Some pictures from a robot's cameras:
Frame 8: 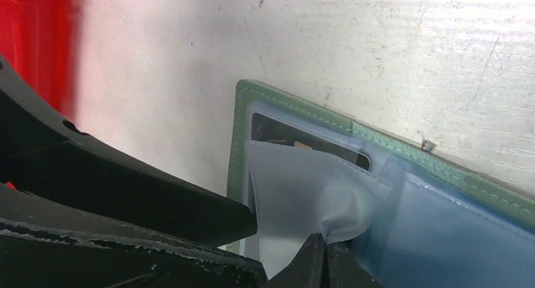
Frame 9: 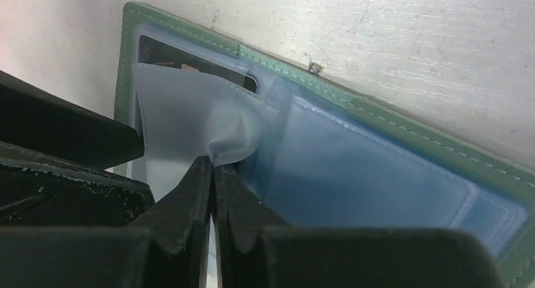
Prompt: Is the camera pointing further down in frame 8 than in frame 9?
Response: no

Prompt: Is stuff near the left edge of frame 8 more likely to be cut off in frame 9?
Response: yes

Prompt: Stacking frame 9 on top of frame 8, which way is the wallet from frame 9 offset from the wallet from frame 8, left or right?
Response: left

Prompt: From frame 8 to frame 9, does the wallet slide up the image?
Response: yes

